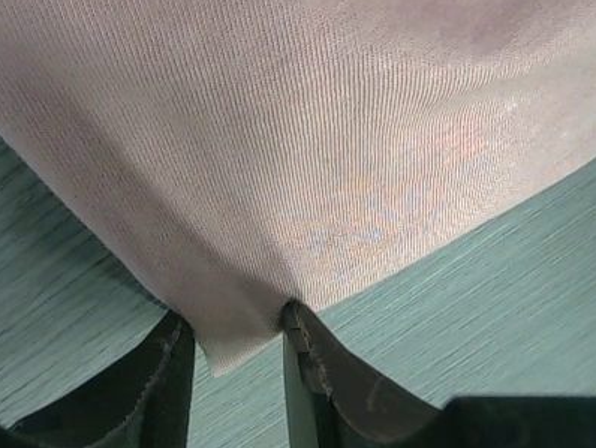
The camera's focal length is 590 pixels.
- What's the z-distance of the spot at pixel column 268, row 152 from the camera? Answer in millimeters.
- approx. 110 millimeters
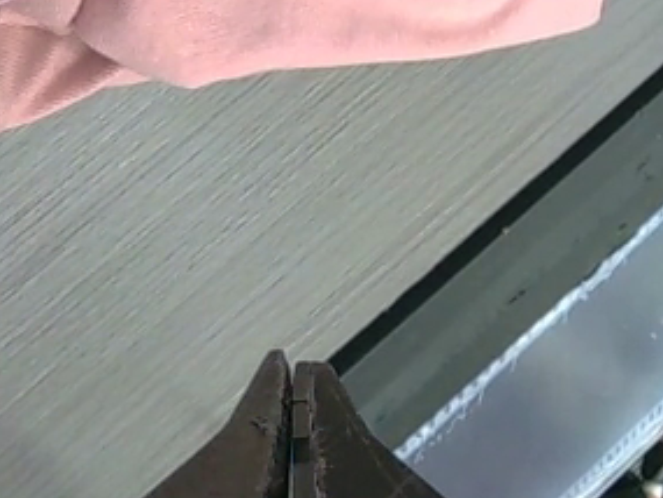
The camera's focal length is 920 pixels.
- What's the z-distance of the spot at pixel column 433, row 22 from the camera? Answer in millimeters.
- approx. 270 millimeters
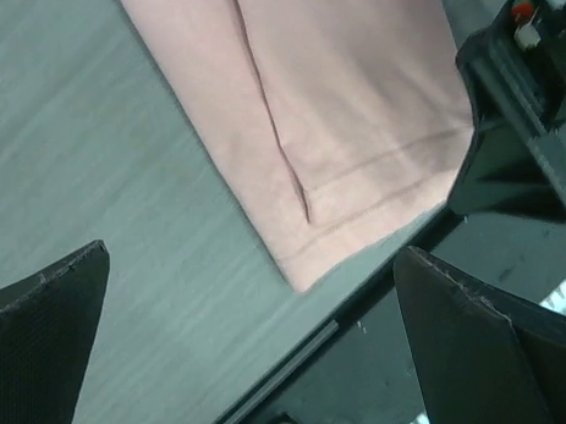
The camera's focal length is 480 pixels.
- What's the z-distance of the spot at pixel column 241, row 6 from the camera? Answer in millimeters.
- approx. 267 millimeters
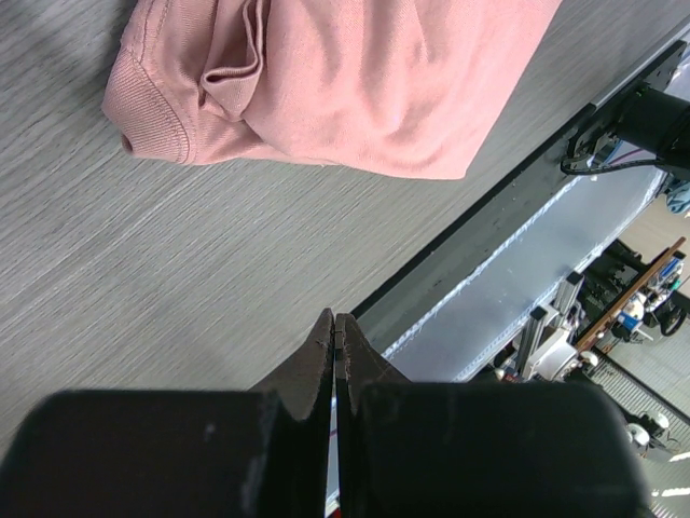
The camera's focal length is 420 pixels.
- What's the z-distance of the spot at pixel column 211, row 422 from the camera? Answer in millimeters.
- approx. 32 millimeters
